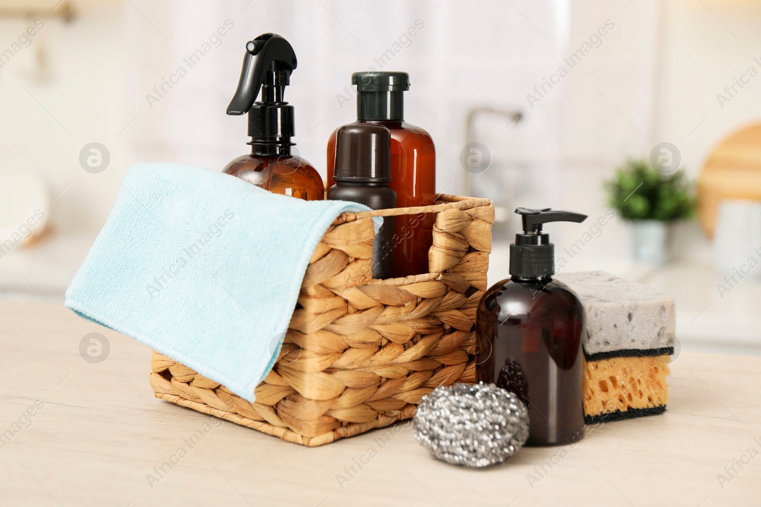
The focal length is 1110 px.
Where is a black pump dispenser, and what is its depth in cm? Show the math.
Pixel: (271, 105)
Edge pixels: (266, 33), (266, 155)
Size in pixels = 155 − 33 = 122 px
Actual size ≈ 9.1 cm
Distance from the camera = focal length × actual size / size in pixels = 1110 × 9.1 / 122 = 82.8 cm
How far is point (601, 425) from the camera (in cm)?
79.2
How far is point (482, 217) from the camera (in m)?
0.824
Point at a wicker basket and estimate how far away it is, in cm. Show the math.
Pixel: (361, 334)
Edge pixels: (227, 419), (489, 249)
Size in pixels = √((489 − 227)² + (419 − 249)²) = 312 px
Actual size ≈ 21.6 cm
Distance from the camera = focal length × actual size / size in pixels = 1110 × 21.6 / 312 = 76.8 cm
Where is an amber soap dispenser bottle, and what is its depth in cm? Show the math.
Pixel: (535, 335)
Edge pixels: (523, 207), (546, 444)
Size in pixels = √((546 − 523)² + (444 − 207)²) = 238 px
Actual size ≈ 16.0 cm
Distance from the camera = focal length × actual size / size in pixels = 1110 × 16.0 / 238 = 74.6 cm
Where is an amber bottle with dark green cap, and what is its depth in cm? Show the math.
Pixel: (403, 163)
Edge pixels: (377, 72), (424, 271)
Size in pixels = √((424 − 377)² + (271 − 72)²) = 204 px
Actual size ≈ 15.3 cm
Distance from the camera = focal length × actual size / size in pixels = 1110 × 15.3 / 204 = 83.2 cm
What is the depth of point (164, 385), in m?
0.833
